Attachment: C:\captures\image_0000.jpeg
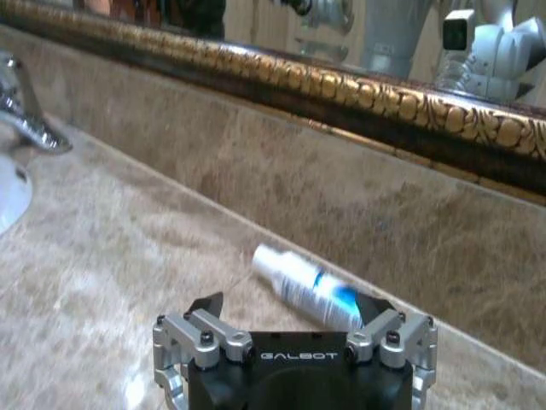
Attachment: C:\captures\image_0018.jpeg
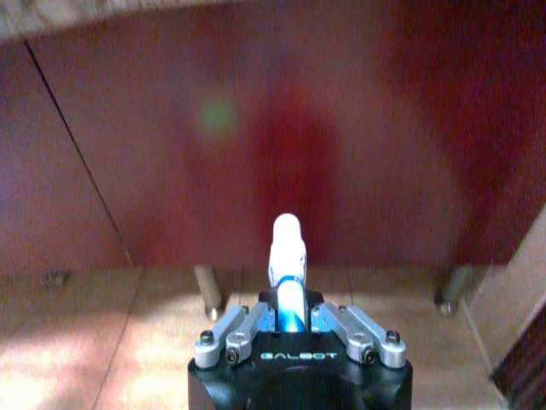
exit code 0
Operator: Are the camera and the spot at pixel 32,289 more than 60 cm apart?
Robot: Yes
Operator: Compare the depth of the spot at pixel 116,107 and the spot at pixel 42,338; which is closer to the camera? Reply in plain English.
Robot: Of the spot at pixel 116,107 and the spot at pixel 42,338, the one in front from the camera's view is the spot at pixel 116,107.
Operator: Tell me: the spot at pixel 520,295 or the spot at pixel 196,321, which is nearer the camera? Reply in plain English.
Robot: Of the spot at pixel 520,295 and the spot at pixel 196,321, the shallower in depth is the spot at pixel 520,295.
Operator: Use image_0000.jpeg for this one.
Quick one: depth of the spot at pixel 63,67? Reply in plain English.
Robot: The distance between the lens and the spot at pixel 63,67 is 54.8 cm.
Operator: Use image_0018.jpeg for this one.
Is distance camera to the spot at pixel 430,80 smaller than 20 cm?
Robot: No
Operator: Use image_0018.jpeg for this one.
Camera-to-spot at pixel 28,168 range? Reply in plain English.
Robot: The spot at pixel 28,168 is at a depth of 45.6 cm.
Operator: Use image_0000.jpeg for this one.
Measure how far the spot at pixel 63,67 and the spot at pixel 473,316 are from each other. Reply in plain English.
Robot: The straight-line distance between the spot at pixel 63,67 and the spot at pixel 473,316 is 74.4 cm.
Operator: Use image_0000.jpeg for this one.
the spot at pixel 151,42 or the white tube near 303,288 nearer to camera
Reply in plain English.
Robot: Between the spot at pixel 151,42 and the white tube near 303,288, the one that comes first in depth is the white tube near 303,288.
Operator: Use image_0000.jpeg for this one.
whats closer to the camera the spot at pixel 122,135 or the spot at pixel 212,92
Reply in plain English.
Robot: Of the spot at pixel 122,135 and the spot at pixel 212,92, the lower depth value goes to the spot at pixel 212,92.
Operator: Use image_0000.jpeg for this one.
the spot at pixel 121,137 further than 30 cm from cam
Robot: Yes
